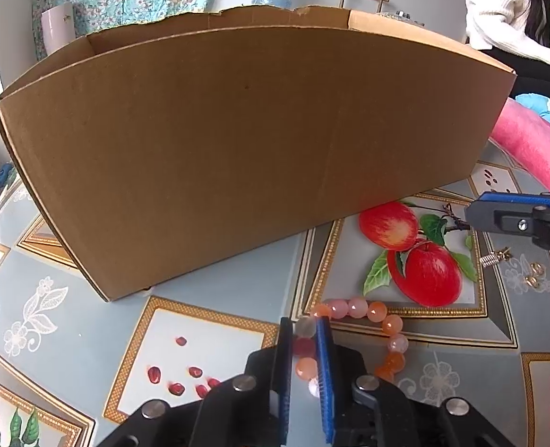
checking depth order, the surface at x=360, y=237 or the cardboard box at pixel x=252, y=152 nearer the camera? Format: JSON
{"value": "cardboard box at pixel x=252, y=152"}
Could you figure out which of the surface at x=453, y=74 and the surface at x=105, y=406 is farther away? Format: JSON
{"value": "surface at x=453, y=74"}
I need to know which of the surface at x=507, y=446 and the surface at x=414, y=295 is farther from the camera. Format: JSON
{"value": "surface at x=414, y=295"}
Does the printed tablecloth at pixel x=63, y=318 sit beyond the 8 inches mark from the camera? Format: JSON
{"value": false}
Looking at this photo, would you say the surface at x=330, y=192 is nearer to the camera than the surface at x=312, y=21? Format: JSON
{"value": true}
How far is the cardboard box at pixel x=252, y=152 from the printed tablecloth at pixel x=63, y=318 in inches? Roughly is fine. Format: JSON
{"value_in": 5}
